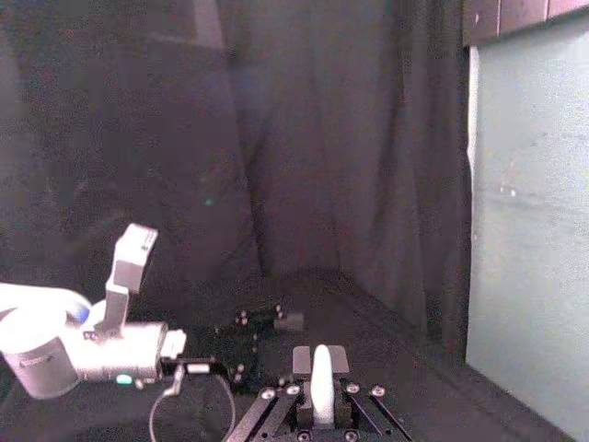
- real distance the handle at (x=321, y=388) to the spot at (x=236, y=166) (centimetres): 69.6
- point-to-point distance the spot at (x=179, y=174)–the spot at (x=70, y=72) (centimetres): 26.5
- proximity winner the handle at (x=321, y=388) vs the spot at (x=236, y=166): handle at (x=321, y=388)
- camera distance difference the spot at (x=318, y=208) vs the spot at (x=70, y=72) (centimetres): 19.9
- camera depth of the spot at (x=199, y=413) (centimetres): 45.4
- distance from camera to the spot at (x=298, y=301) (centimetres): 73.2
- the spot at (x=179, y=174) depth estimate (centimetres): 76.1
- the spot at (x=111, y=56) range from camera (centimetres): 67.5
